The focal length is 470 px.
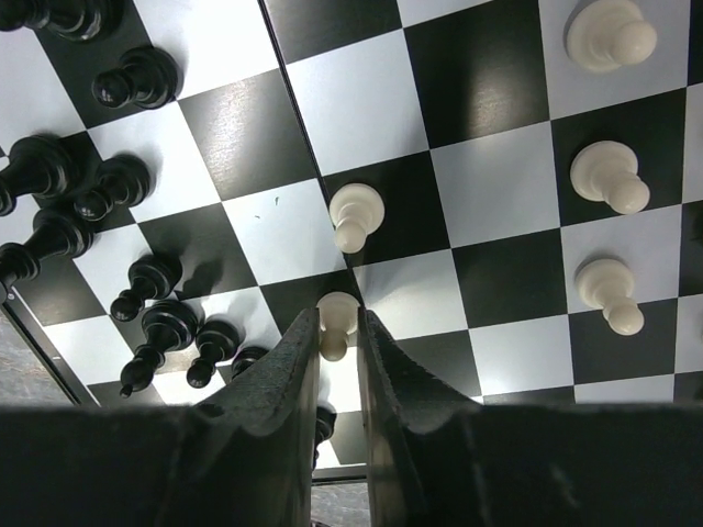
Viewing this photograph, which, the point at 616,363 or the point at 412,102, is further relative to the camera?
the point at 616,363

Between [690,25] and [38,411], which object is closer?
[38,411]

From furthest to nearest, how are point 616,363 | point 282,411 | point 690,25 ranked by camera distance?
1. point 616,363
2. point 690,25
3. point 282,411

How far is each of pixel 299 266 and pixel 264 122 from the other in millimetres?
47

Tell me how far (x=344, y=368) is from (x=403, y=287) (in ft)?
0.14

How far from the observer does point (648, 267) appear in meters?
0.14

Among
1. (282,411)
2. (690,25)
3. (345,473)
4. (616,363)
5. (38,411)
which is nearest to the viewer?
(38,411)

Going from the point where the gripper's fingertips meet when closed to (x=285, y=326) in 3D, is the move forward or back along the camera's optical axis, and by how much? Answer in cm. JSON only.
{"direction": "forward", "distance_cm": 1.9}

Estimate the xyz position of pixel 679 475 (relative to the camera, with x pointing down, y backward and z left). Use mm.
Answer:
(14, -31, -22)

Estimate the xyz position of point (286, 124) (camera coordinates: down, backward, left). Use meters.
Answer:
(-0.039, -0.132, 0.018)

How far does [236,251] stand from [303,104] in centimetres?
5.3

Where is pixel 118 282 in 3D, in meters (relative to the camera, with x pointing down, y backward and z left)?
(0.007, -0.167, 0.083)

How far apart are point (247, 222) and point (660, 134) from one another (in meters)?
0.12

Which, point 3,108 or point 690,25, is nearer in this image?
point 690,25

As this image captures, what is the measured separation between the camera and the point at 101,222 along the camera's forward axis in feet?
0.51

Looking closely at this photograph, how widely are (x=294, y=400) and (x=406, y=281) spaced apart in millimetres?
80

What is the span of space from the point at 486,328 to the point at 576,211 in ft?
0.16

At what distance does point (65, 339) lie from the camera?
0.609 ft

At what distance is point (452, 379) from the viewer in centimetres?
17.1

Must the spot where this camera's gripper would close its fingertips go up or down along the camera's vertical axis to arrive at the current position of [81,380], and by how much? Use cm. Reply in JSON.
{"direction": "down", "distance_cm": 3.2}

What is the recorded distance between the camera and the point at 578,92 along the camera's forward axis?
119mm

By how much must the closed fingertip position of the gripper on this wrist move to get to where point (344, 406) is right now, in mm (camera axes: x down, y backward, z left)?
(38, -36, -2)

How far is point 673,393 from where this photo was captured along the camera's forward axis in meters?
0.16

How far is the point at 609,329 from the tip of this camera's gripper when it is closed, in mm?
88

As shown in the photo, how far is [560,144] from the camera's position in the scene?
0.13 meters

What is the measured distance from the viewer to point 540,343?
15.9 cm

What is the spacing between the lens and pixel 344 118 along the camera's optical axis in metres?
0.13
